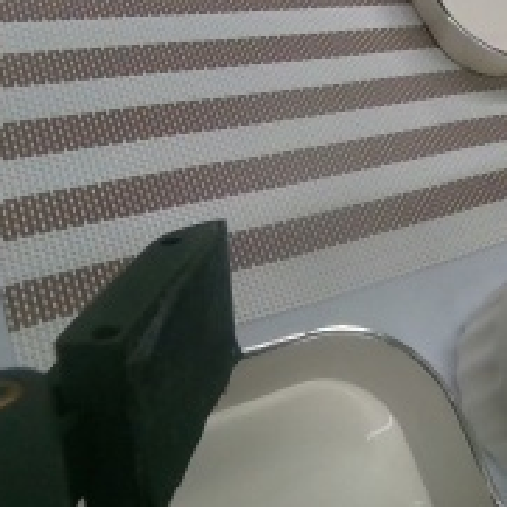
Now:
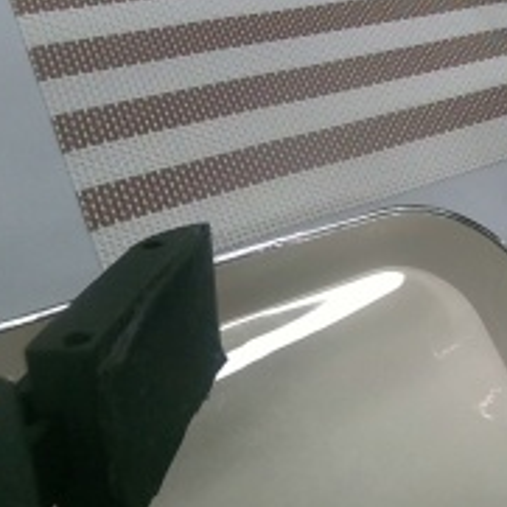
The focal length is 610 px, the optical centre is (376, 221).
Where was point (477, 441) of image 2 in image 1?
out of view
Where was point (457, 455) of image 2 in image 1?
out of view
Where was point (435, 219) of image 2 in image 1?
[364, 340]
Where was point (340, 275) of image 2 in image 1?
[265, 388]
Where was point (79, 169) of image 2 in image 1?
[6, 262]
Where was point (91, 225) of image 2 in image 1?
[11, 324]
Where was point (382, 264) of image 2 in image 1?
[309, 376]
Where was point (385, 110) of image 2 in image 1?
[330, 206]
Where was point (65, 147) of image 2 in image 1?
out of view
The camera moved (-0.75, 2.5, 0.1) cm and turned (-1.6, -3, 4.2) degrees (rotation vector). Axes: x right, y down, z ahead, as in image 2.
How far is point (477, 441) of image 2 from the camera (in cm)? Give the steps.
Match in image 1: out of view, so can't triangulate
Estimated depth ≈ 14.7 cm
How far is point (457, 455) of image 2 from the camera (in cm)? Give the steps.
Match in image 1: out of view, so can't triangulate
Estimated depth ≈ 14.4 cm
